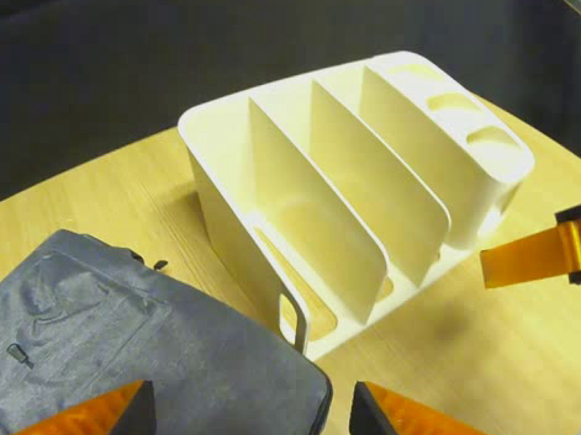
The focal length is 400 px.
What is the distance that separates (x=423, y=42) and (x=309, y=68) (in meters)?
0.354

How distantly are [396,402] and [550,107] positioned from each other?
130.2 centimetres

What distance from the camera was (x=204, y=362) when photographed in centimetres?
32.9

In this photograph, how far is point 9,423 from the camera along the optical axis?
0.822 feet

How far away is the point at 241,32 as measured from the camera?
567 millimetres

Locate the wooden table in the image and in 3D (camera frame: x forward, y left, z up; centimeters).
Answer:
(507, 355), at (38.2, -25.7, -17.5)

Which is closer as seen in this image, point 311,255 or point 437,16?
point 311,255

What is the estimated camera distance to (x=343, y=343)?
1.294ft

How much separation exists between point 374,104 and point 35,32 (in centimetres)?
44.6

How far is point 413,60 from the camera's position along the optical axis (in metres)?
0.497

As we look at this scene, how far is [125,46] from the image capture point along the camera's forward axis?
0.465 m

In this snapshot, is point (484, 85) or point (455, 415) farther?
point (484, 85)

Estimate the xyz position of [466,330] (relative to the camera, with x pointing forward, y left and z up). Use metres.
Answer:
(0.406, -0.207, -0.144)

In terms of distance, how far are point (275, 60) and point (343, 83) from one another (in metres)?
0.245

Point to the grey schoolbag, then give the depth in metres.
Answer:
(130, 367), 0.325 metres

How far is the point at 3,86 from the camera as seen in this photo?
0.385 meters

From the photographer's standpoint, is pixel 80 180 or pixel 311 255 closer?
pixel 311 255

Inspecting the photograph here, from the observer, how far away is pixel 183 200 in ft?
1.777

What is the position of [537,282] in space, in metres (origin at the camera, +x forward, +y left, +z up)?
(0.454, -0.338, -0.094)
